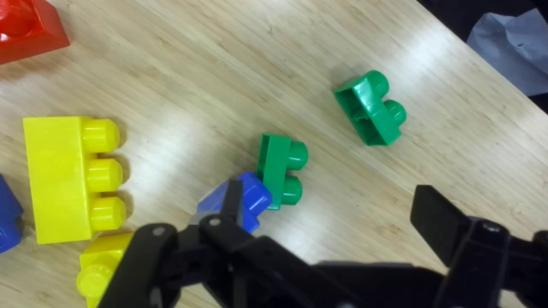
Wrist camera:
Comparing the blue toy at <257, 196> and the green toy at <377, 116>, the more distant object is the green toy.
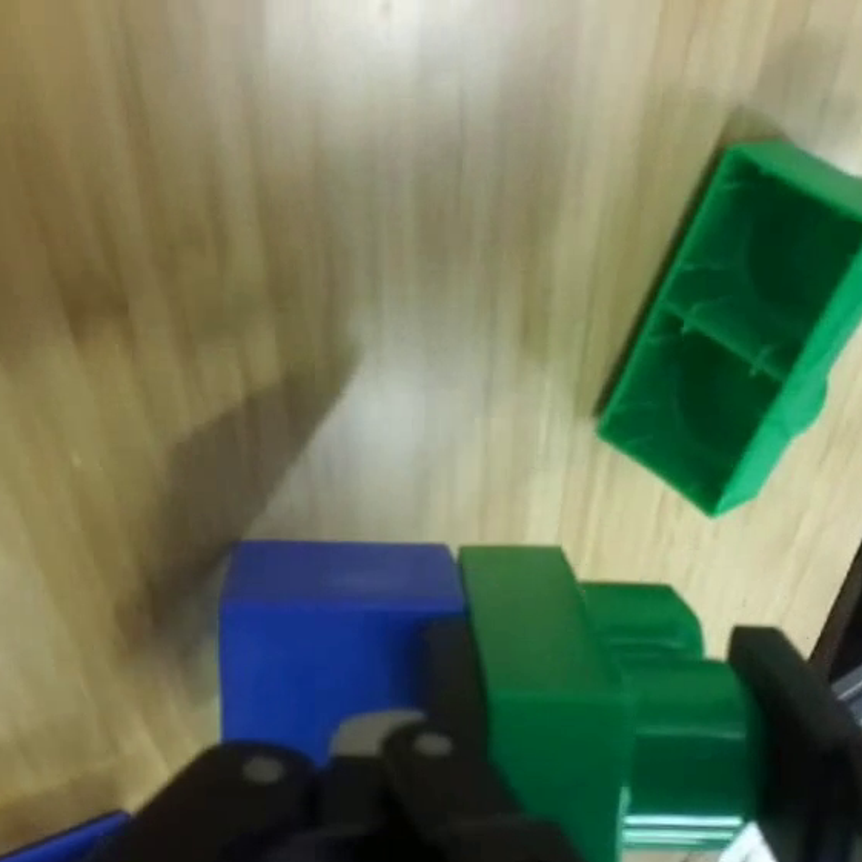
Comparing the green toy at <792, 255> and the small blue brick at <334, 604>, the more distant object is the green toy.
